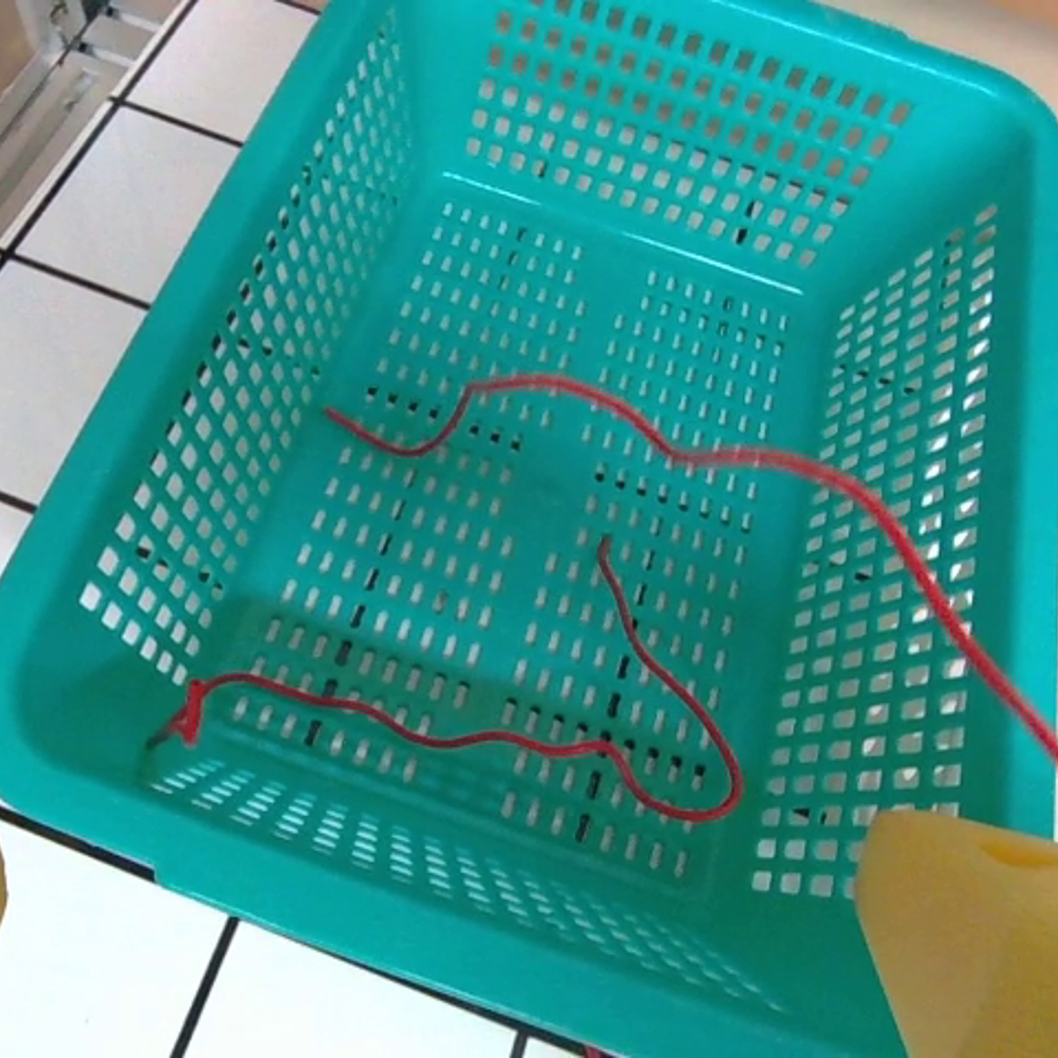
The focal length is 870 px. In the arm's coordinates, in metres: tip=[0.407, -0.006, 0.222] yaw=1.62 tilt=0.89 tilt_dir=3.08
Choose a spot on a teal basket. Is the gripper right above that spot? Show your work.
Teal basket: pixel (770, 221)
Spot straight below the gripper: (359, 889)
Error right in the picture ≈ 0.177 m
Error up in the picture ≈ 0.277 m
Picture right, in the arm's axes = (cos(yaw), sin(yaw)) = (cos(1.62), sin(1.62)) = (-0.049, 0.999)
Picture up, in the arm's axes = (-sin(yaw), cos(yaw)) = (-0.999, -0.049)
Move = error right × picture right + error up × picture up = 0.177 × (-0.049, 0.999) + 0.277 × (-0.999, -0.049) = (-0.285, 0.163) m
Target = tip + move = (0.407, -0.006) + (-0.285, 0.163) = (0.122, 0.157) m
Length of the move = √((-0.285)² + 0.163²) = 0.328 m
Lined up (within 0.02 m)? 0.328 ≥ 0.02, so no
